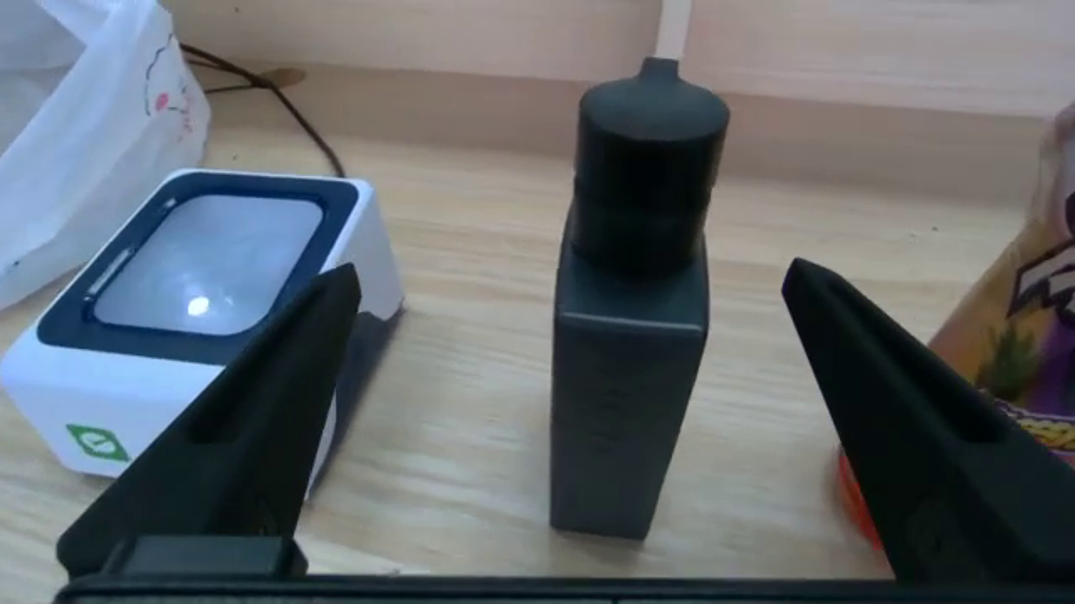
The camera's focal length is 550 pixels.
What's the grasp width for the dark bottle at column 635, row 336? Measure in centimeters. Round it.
3 cm

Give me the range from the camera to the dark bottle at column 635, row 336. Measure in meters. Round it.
0.12 m

